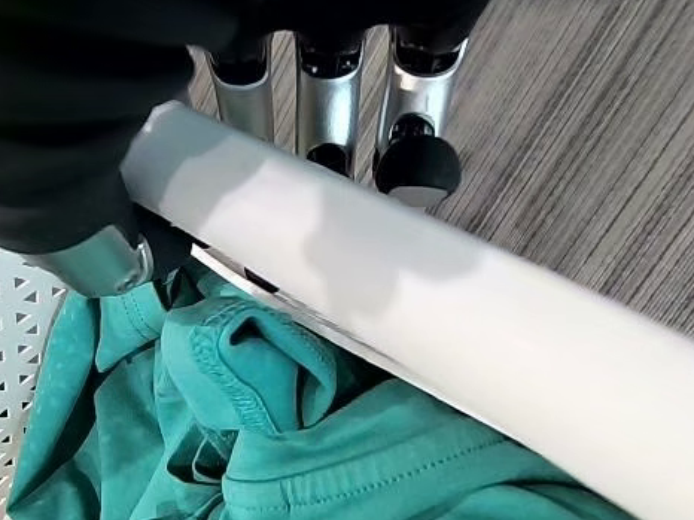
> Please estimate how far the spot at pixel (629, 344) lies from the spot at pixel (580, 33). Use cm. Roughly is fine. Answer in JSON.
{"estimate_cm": 70}
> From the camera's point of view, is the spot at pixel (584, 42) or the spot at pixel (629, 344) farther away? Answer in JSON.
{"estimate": "spot at pixel (584, 42)"}
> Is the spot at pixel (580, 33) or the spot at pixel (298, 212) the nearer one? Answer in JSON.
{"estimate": "spot at pixel (298, 212)"}
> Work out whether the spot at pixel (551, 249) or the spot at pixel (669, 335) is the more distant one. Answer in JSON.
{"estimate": "spot at pixel (551, 249)"}
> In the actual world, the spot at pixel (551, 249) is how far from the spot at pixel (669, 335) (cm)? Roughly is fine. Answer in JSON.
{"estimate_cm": 60}
